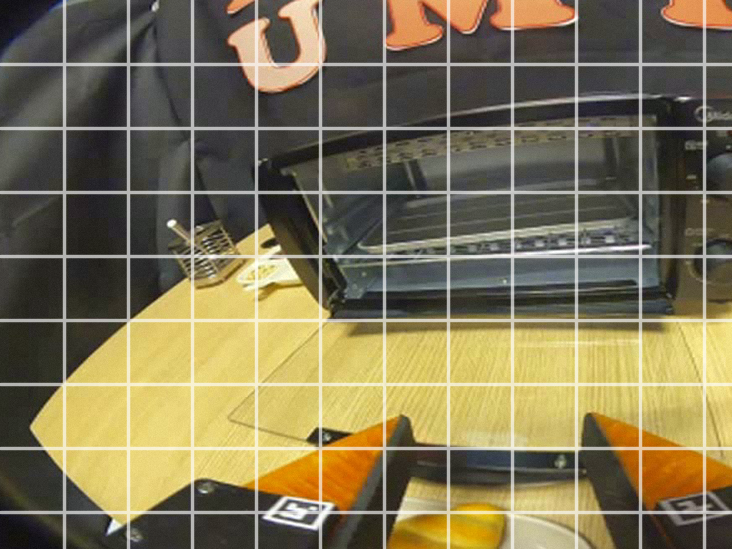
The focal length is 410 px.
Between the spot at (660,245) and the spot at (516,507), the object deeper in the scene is the spot at (660,245).
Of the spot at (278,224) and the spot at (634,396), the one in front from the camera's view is the spot at (634,396).
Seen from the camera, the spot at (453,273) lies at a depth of 342 mm.
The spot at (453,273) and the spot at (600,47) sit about 584 mm from each other.
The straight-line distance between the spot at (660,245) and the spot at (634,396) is 118 mm.
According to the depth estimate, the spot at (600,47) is 525 mm from the camera.
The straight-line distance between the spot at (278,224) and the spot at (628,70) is 656 mm.
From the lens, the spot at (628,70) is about 526 mm away.
